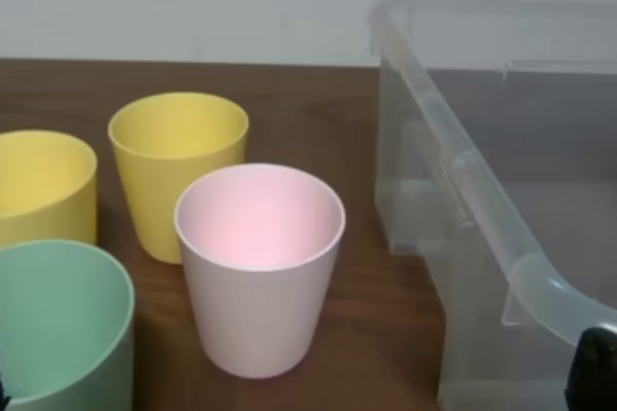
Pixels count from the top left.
**What would the pink cup at [259, 210] measure tip to tip? Roughly is fine. Write numbers in words.**
ten centimetres

**Looking at the picture, what's the actual width of the pink cup at [259, 210]? Roughly is fine. Write numbers in words.**
six centimetres

**What's the straight distance from the pink cup at [259, 210] over to the mint cup at [43, 298]? Roughly is fine. Write numbers in words.**
eleven centimetres

